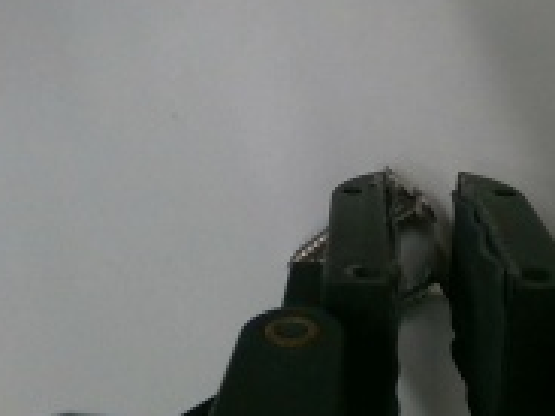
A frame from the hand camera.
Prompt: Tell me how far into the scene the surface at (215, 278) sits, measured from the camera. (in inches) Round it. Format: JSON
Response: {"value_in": 5}

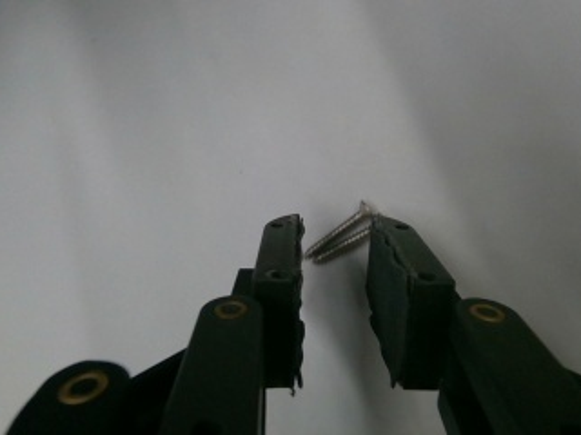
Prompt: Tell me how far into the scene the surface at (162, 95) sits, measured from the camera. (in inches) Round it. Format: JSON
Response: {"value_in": 6}

